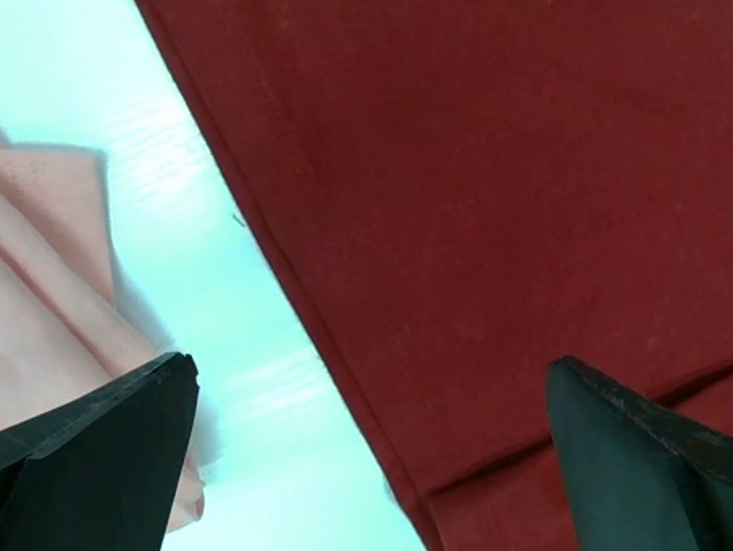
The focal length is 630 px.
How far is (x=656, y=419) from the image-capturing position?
0.309 ft

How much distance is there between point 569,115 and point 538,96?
14mm

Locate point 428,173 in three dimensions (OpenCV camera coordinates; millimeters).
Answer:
(24, -38, 238)

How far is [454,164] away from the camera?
0.24 metres

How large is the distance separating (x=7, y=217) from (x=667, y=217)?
0.24 metres

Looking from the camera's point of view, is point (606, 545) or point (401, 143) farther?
point (401, 143)

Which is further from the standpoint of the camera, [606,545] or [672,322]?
[672,322]

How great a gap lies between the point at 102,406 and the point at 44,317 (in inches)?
4.82

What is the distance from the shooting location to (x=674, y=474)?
0.255ft

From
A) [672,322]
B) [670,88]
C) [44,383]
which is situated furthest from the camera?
[672,322]

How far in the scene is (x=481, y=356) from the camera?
0.26 m

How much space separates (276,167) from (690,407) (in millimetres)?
203

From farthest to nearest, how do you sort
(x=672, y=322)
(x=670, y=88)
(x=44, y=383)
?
1. (x=672, y=322)
2. (x=670, y=88)
3. (x=44, y=383)

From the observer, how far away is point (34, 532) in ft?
0.27

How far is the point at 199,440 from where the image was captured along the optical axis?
26.2 cm

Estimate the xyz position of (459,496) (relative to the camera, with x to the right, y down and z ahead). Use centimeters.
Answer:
(4.1, 9.8, 27.5)

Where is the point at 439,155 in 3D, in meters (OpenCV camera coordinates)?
(0.028, -0.045, 0.236)

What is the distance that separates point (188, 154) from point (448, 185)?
0.314 feet

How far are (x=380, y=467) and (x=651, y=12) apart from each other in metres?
0.21

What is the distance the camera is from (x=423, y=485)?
0.896 ft

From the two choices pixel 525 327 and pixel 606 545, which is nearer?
pixel 606 545

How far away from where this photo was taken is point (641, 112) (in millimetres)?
237

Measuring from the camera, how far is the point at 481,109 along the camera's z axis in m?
0.23
